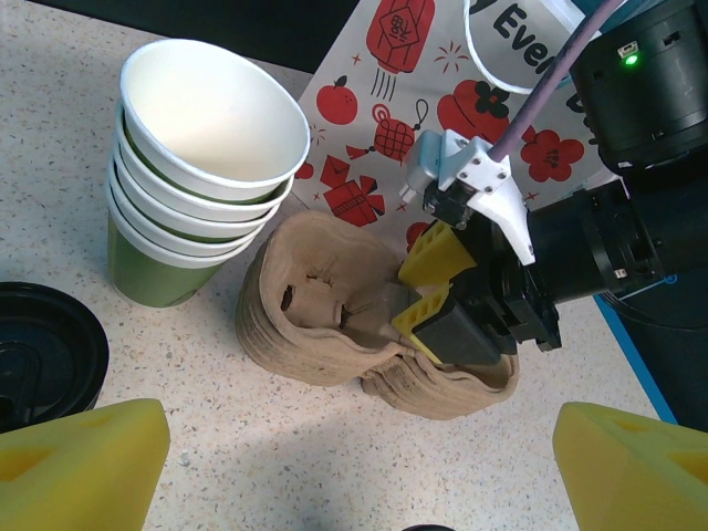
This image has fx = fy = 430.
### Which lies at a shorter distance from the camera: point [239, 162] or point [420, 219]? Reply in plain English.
Point [239, 162] is closest.

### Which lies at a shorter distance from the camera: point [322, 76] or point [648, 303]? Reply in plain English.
Point [322, 76] is closest.

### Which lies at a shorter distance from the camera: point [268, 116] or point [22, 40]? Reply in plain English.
Point [268, 116] is closest.

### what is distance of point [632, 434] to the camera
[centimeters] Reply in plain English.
Close to 7.4 centimeters.

